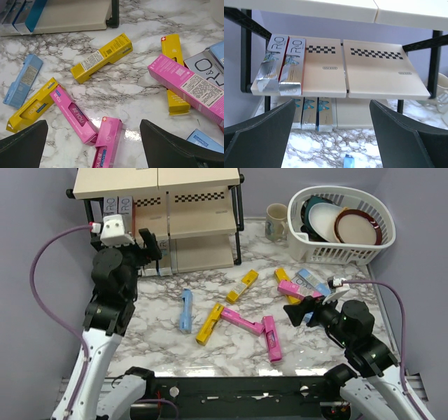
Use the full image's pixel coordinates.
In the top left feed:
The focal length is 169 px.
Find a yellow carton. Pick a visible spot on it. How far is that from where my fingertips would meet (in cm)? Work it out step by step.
Where the fingertips would meet: at (92, 124), depth ≈ 14.9 cm
Yellow carton: at (32, 105), depth ≈ 42.3 cm
Forward = object depth − fingertip depth = 42.3 − 14.9 = 27.4 cm
Right of the fingertips ≈ -16.4 cm
Down from the fingertips ≈ -1.1 cm
Total distance = √(forward² + right² + down²) = √(27.4² + (-16.4)² + (-1.1)²) = 32.0 cm
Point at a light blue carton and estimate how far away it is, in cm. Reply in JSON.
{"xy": [23, 79], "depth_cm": 47.1}
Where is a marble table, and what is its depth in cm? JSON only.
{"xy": [124, 90], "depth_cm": 38.6}
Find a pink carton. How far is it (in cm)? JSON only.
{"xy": [101, 163], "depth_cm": 31.4}
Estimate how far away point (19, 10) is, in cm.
55.5
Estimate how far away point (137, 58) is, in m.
0.405
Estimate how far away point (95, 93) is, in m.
0.410
